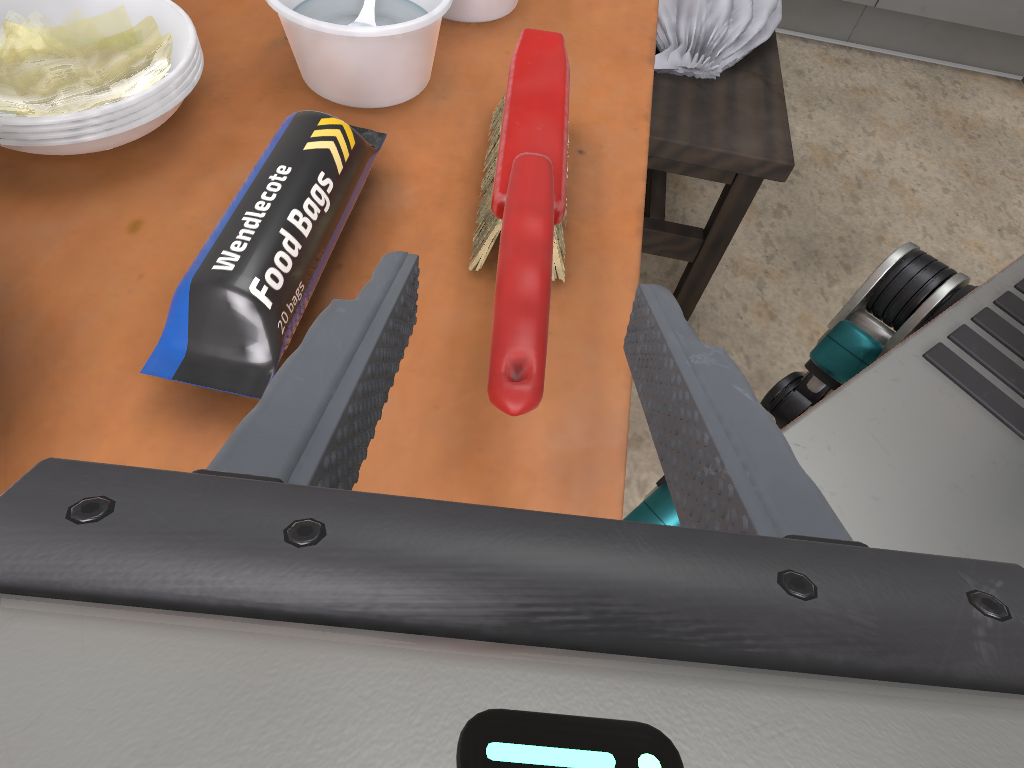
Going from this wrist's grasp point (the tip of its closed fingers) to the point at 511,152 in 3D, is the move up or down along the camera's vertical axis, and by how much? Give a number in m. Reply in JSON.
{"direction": "up", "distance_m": 0.088}

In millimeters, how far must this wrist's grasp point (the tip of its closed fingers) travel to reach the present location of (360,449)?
90

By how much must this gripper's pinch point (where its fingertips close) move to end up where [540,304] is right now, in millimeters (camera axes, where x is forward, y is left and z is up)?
(34, -7, 4)

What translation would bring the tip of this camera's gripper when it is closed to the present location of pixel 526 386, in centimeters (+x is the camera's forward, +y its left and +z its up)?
(1.2, -0.1, -2.8)

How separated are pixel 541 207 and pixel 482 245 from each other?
74mm

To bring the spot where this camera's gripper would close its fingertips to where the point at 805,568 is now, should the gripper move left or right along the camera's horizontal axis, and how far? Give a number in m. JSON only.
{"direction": "right", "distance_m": 0.032}

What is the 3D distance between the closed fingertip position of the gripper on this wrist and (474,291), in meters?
0.135

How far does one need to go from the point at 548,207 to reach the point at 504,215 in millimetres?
20

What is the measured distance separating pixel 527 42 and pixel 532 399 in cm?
25.8

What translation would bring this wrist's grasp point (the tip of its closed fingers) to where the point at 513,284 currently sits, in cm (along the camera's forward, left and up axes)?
(3.8, 0.4, 1.2)

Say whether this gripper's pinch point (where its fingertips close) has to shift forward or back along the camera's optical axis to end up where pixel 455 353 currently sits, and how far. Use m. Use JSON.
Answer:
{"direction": "forward", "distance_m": 0.107}

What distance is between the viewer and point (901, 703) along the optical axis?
0.061 meters

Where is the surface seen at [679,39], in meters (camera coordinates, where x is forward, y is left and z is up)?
(1.040, -0.279, 0.574)

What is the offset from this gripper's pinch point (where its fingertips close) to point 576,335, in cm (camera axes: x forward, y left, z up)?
(12.2, -3.0, -0.1)

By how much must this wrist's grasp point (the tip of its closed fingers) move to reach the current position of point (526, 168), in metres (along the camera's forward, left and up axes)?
(0.086, -0.003, 0.074)

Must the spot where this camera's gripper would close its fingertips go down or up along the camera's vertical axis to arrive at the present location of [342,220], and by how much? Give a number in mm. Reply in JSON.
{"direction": "up", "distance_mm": 57}

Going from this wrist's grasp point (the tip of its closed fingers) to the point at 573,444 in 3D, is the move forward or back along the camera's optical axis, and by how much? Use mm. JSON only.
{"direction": "forward", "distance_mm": 85}

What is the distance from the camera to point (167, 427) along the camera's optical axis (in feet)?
0.901

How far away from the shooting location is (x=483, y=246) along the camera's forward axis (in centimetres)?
33.0

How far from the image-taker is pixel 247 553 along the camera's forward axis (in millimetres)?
68
